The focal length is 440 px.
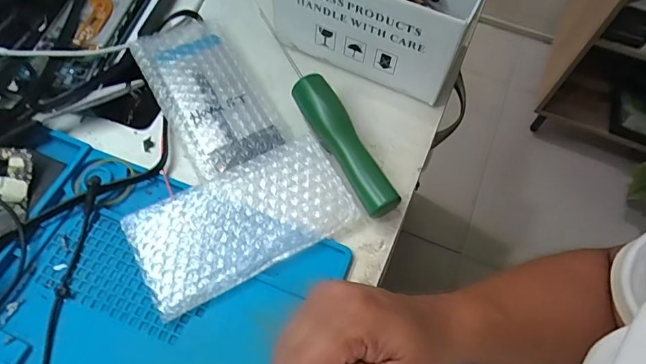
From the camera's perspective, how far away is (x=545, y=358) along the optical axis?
13.85 inches

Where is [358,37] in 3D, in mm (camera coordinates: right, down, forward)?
(32, -130, 400)

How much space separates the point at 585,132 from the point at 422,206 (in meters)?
0.51

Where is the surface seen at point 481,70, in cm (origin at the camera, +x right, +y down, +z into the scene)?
(47.4, -33.5, 132.9)

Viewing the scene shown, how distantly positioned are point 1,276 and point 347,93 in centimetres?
33.3

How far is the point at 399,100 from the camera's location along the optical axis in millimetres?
427

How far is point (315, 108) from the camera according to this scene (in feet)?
1.27

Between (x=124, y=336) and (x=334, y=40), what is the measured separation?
11.97 inches

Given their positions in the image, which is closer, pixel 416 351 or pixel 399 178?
pixel 416 351

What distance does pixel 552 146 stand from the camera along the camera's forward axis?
1.27m

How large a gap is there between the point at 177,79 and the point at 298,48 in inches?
4.78

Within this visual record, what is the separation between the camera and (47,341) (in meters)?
0.31

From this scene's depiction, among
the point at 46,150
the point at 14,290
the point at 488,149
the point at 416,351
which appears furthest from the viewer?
the point at 488,149

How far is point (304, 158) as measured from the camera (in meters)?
0.38

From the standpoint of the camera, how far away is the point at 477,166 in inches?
49.80

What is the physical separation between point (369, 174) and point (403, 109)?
102mm

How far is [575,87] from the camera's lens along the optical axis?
3.744 feet

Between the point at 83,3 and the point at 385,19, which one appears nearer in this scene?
the point at 385,19

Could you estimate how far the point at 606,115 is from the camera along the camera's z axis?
120.1 cm

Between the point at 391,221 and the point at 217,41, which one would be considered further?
the point at 217,41

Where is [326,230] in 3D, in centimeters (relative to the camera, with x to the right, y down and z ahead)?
(0.3, 3.8, 35.2)

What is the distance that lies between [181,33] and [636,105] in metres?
1.07

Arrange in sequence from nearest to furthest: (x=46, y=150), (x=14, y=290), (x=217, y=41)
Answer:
(x=14, y=290)
(x=46, y=150)
(x=217, y=41)
